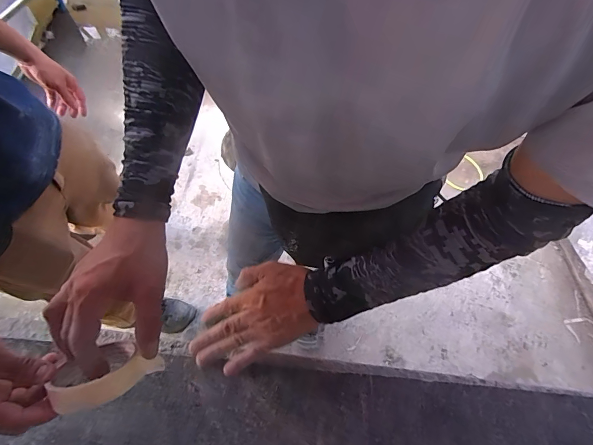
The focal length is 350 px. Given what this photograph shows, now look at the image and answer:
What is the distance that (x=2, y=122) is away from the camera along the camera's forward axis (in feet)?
1.73

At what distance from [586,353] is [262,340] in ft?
4.80

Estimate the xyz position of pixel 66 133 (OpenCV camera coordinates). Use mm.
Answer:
(-487, -188, 733)

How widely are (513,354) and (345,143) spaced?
1.35 m

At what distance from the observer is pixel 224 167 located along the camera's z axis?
4.487ft

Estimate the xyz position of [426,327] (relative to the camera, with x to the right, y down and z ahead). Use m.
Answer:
(0.498, 0.402, 1.328)

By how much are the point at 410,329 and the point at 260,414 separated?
1034 mm

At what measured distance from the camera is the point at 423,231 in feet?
1.16

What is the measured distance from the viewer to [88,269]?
0.32 metres

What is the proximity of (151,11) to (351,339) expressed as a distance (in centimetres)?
118.3

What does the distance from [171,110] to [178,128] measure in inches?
0.76

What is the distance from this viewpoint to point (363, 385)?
1.447ft

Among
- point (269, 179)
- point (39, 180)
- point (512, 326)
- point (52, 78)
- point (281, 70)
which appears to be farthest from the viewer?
point (512, 326)

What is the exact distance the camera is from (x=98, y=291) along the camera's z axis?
31.0 cm

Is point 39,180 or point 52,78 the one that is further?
point 52,78

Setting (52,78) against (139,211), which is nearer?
(139,211)

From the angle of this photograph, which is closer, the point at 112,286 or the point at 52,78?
the point at 112,286

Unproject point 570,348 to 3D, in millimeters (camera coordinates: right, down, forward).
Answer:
(1042, 480, 1318)

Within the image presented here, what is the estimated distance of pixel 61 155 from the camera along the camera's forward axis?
0.70 meters

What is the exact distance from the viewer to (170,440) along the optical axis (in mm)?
406

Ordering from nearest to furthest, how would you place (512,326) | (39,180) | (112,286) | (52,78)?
(112,286) → (39,180) → (52,78) → (512,326)

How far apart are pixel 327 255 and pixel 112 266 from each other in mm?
242

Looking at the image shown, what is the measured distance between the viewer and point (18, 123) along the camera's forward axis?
0.56 meters
